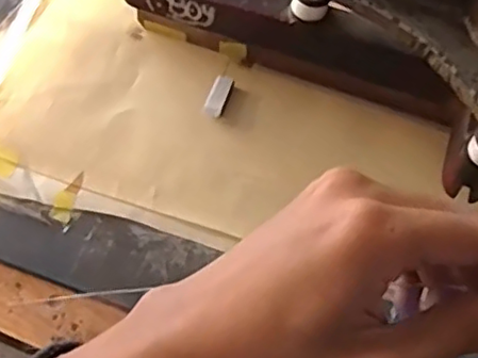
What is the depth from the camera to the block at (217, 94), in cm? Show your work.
Opposite edges: (228, 76), (209, 117)
True size across the line of sight: about 3.0 cm
Size in the image = sqrt((228 - 209)^2 + (117 - 76)^2) = 45 px
Focal length: about 650 px
Distance from the camera = focal length * true size / size in the image = 650 * 3.0 / 45 = 43.3 cm
